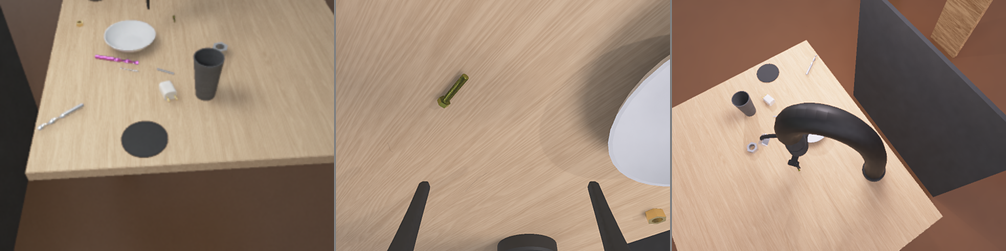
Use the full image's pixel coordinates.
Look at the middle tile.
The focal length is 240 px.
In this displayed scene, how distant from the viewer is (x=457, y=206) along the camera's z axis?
286 mm

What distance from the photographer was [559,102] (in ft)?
0.585

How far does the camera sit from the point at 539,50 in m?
0.150

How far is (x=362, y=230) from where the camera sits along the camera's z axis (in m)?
0.331

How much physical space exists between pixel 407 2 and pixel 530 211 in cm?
24.9

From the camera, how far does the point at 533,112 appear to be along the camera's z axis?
7.29 inches

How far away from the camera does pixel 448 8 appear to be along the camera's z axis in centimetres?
13.4

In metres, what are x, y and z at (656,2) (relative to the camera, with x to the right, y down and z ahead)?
(0.084, -0.067, 0.131)

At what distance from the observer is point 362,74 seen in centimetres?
16.3

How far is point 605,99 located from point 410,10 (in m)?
0.140

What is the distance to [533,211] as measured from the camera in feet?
0.961

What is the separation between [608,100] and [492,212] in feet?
0.632

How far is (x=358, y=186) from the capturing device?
0.257 metres

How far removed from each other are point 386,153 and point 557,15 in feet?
0.595

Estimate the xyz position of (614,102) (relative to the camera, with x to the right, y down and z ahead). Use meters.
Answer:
(0.083, -0.017, 0.178)

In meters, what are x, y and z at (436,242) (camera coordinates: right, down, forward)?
(-0.097, 0.173, 0.360)

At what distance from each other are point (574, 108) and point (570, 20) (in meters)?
0.067
